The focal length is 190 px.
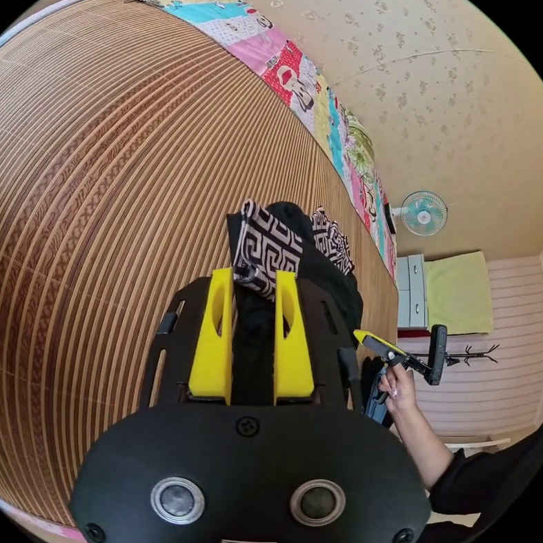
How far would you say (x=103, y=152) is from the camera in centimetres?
11.9

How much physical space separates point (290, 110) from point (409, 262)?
7.815 feet

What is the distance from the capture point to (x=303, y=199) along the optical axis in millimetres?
369

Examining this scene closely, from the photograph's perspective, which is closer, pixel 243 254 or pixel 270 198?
pixel 243 254

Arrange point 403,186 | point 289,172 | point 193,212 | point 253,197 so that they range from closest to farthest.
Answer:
point 193,212, point 253,197, point 289,172, point 403,186

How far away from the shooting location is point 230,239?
219 mm

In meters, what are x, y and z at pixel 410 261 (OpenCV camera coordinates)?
(1.729, -0.127, 2.067)

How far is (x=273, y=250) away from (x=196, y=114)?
0.217 meters

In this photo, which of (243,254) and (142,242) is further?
(243,254)

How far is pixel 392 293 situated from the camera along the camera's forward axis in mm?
1144

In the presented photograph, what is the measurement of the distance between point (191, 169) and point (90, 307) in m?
0.176

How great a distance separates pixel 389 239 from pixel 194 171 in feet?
4.717

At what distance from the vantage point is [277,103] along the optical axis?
35.2 cm

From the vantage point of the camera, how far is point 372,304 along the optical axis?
2.381 ft

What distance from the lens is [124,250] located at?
13.9 centimetres

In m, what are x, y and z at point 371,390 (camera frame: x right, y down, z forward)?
(0.344, 0.396, 0.534)

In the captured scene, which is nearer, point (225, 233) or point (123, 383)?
point (123, 383)

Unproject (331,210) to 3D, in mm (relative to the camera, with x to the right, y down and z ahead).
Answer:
(154, -155, 470)

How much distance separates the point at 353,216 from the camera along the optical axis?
649mm

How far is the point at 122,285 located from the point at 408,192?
6.315ft

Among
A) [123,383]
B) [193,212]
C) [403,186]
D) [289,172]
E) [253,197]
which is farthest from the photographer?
[403,186]

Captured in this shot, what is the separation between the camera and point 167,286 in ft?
0.543

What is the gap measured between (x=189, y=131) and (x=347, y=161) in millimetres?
757
